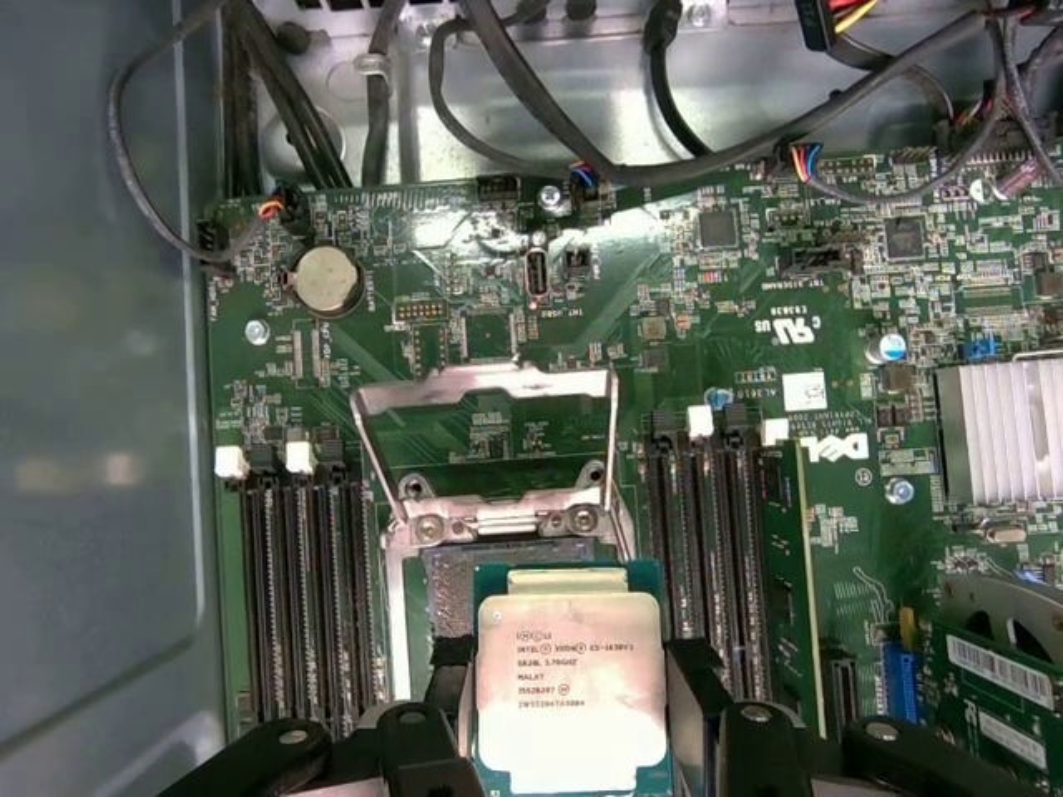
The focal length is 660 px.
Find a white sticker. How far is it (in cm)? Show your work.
Pixel: (803, 389)
Edge pixels: (785, 393), (824, 390)
Span in the image = sqrt((824 - 785)**2 + (393 - 390)**2) = 39 px
Physical span ~ 1.2 cm
Depth = focal length * physical span / span in the image = 660 * 1.2 / 39 = 20.3 cm
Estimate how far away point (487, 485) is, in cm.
20.2
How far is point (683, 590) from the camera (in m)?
0.20
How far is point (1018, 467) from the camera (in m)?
0.19
